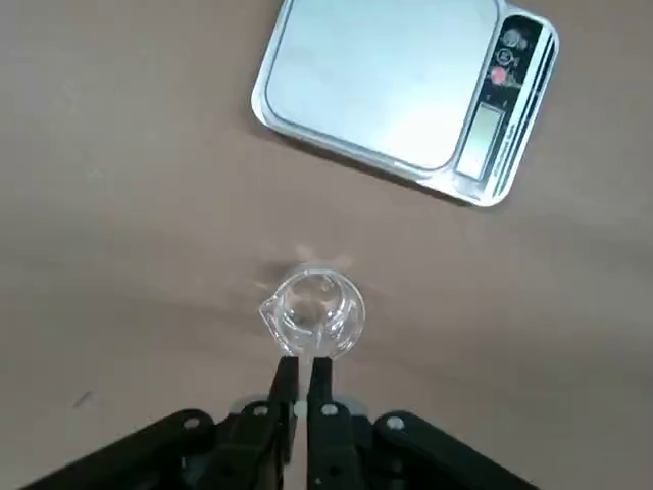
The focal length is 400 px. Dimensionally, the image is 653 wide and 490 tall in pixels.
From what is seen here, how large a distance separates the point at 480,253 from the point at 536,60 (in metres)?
0.151

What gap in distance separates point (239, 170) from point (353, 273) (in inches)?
4.67

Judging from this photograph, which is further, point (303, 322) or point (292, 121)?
point (303, 322)

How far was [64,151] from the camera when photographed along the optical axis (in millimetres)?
290

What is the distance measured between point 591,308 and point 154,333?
36.0 centimetres

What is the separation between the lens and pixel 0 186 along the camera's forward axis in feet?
0.947

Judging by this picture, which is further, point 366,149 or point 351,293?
point 351,293

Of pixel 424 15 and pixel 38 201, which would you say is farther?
pixel 38 201

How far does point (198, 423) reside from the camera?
0.104 m

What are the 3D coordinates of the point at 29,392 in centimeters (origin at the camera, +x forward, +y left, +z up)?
(30.0, 22.9, -10.9)

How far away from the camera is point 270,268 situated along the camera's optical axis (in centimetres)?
30.9

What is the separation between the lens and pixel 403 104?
274mm

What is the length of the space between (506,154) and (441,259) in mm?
94

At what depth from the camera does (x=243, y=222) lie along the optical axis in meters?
0.305

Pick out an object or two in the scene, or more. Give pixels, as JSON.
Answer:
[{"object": "thin clear rod", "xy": [305, 379]}]

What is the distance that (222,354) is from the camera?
311 millimetres

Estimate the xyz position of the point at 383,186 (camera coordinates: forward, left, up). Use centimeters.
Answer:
(31.2, -4.3, 5.1)

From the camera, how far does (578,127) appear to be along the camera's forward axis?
1.055 ft
